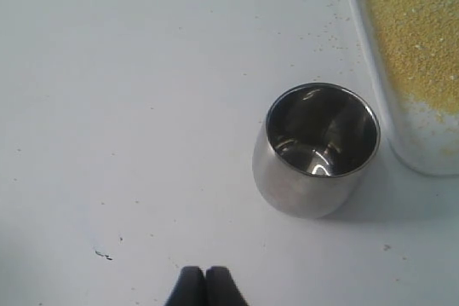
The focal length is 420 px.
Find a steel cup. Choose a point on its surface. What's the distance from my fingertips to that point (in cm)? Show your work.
Where the fingertips would meet: pixel (203, 297), depth ≈ 12.0 cm
Steel cup: pixel (306, 182), depth ≈ 24.9 cm
Ahead = object depth − fingertip depth = 24.9 − 12.0 = 12.9 cm
Right of the fingertips ≈ 6.3 cm
Down from the fingertips ≈ -3.3 cm
Straight-line distance = √(ahead² + right² + down²) = √(12.9² + 6.3² + (-3.3)²) = 14.7 cm
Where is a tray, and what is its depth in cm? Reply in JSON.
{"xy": [416, 149], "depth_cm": 32.9}
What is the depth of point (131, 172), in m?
0.328
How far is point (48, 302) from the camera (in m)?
0.285
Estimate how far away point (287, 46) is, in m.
0.380
